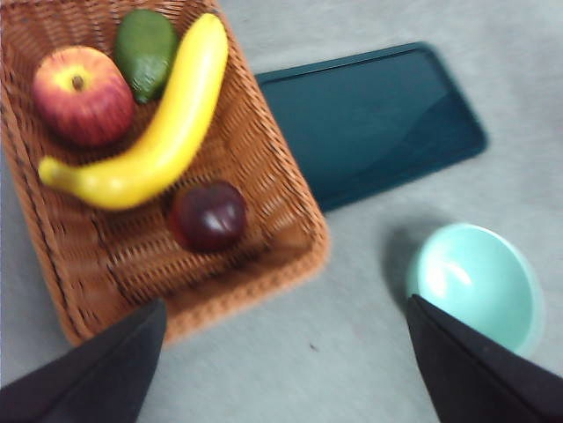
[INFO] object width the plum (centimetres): 5.8
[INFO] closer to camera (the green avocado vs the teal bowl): green avocado
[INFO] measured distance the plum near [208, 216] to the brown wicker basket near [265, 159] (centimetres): 8.6
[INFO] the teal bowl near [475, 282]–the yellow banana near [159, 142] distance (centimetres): 33.7
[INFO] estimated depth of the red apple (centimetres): 29.0
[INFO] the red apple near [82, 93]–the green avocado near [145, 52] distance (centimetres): 7.0
